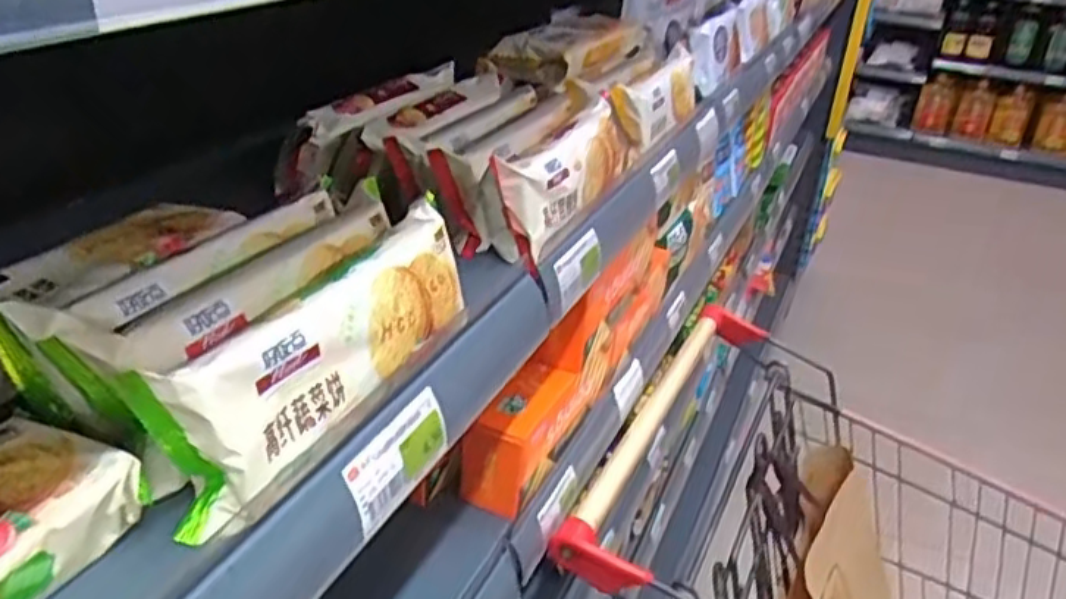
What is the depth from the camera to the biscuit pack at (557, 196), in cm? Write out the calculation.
Edge pixels: (503, 215), (629, 143)
True size across the view ≈ 11.2 cm
Size in pixels = √((629 − 503)² + (215 − 143)²) = 145 px
Focal length ≈ 840 px
Distance from the camera = focal length × true size / size in pixels = 840 × 11.2 / 145 = 64.9 cm
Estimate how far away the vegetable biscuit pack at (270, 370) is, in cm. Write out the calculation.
Edge pixels: (163, 450), (459, 274)
True size across the view ≈ 16.5 cm
Size in pixels = √((459 − 163)² + (450 − 274)²) = 344 px
Distance from the camera = focal length × true size / size in pixels = 840 × 16.5 / 344 = 40.3 cm
